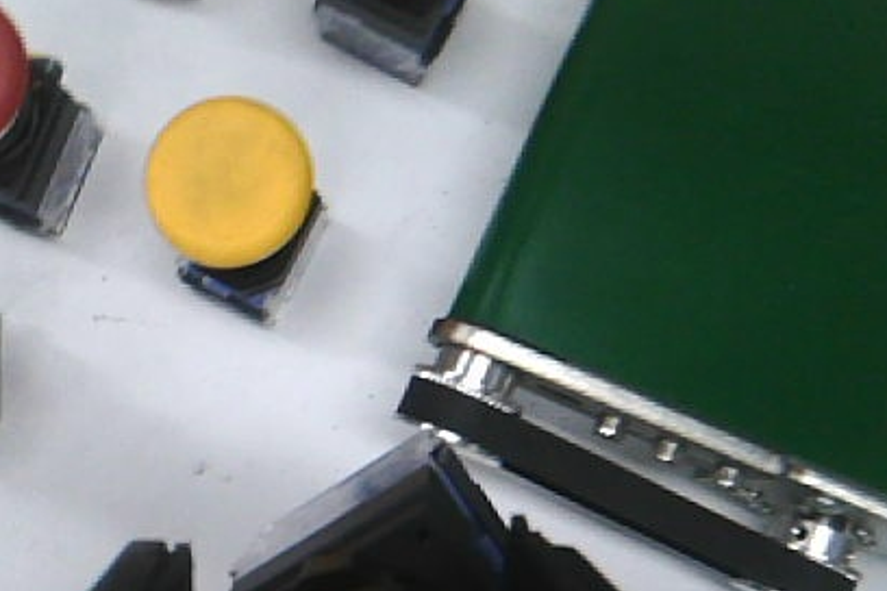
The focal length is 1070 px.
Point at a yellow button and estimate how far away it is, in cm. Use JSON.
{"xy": [231, 161], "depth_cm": 24.0}
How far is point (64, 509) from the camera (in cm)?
30.9
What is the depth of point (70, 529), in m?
0.309
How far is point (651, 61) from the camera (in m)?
0.245
